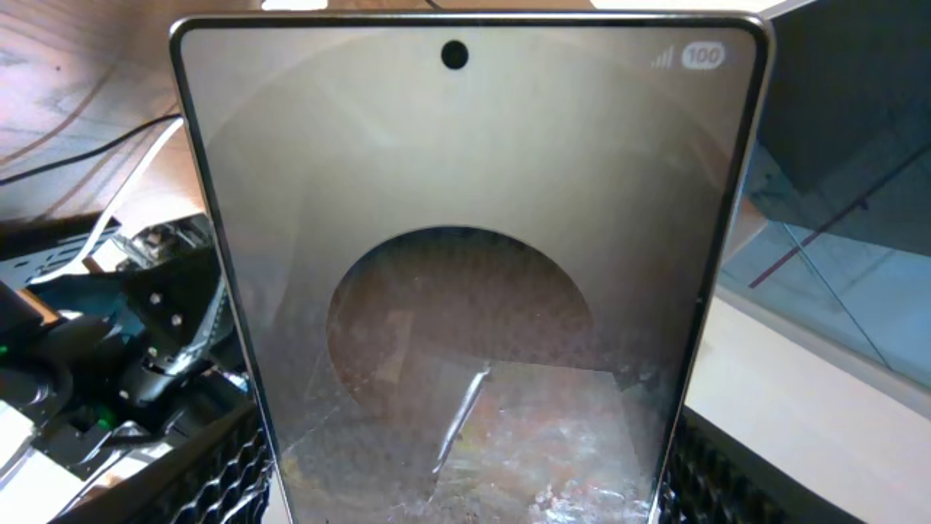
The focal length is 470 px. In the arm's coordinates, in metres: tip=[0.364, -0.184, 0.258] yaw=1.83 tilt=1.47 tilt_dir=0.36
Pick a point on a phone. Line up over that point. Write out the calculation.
Phone: pixel (470, 165)
Spot straight below the gripper: (465, 429)
Gap right in the picture ≈ 0.038 m
Gap up in the picture ≈ 0.010 m
Picture right, in the arm's axes = (cos(yaw), sin(yaw)) = (cos(1.83), sin(1.83)) = (-0.256, 0.967)
Picture up, in the arm's axes = (-sin(yaw), cos(yaw)) = (-0.967, -0.256)
Move = gap right × picture right + gap up × picture up = 0.038 × (-0.256, 0.967) + 0.010 × (-0.967, -0.256) = (-0.019, 0.034) m
New position = tip + move = (0.364, -0.184) + (-0.019, 0.034) = (0.345, -0.150) m
Length of the move = √((-0.019)² + 0.034²) = 0.039 m
Lined up before moving (within 0.02 m)? 0.039 ≥ 0.02, so no
